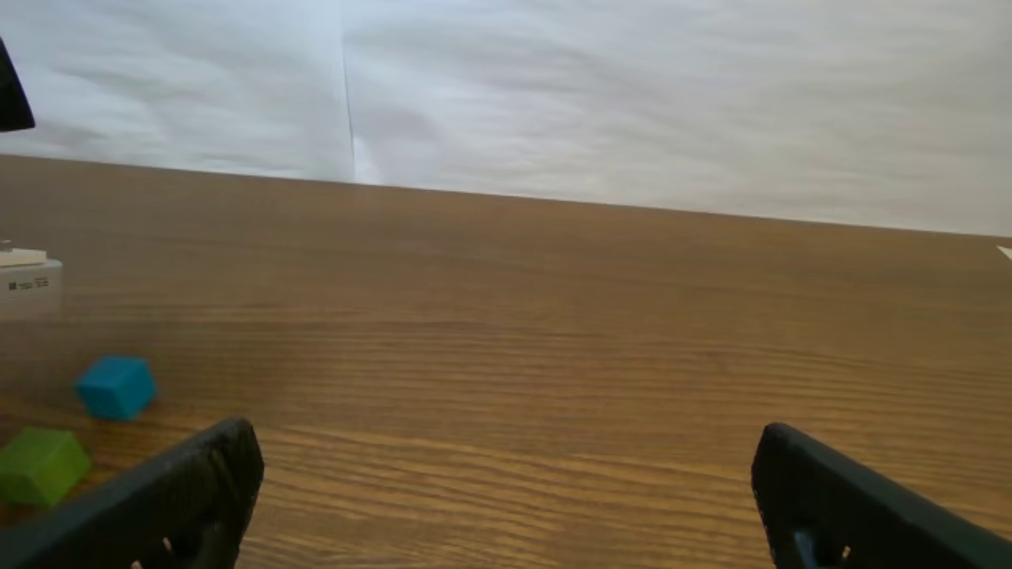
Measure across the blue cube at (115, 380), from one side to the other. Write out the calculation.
True size ≈ 3.9 cm
Opposite edges: (115, 356), (115, 419)
Size in the image = 419 - 356 = 63 px
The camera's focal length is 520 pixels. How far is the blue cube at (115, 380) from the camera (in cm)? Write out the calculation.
Distance = focal length * true size / size in the image = 520 * 3.9 / 63 = 32.2 cm
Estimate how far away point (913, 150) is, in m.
0.561
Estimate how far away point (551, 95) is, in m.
0.570
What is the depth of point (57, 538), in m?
0.061
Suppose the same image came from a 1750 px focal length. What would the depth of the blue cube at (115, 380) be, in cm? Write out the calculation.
Distance = focal length * true size / size in the image = 1750 * 3.9 / 63 = 108.3 cm
